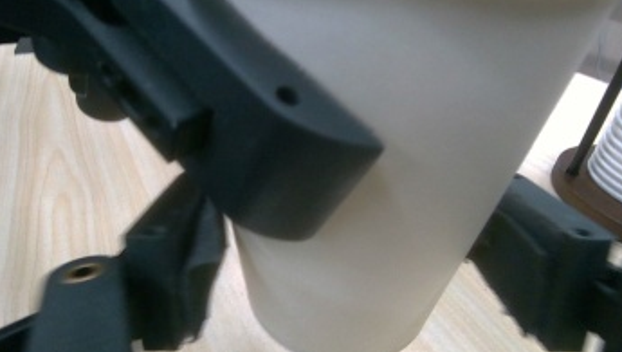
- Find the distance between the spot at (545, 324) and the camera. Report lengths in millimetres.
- Its depth is about 67 mm.
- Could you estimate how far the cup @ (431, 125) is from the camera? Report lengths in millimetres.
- Close to 50 mm.
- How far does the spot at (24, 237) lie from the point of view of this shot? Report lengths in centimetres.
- The depth is 19.5 cm.
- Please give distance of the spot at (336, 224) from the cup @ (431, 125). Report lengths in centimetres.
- ~2.2 cm
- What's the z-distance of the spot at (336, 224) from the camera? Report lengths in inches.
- Around 2.4 in.
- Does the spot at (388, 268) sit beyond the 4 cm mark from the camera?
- yep
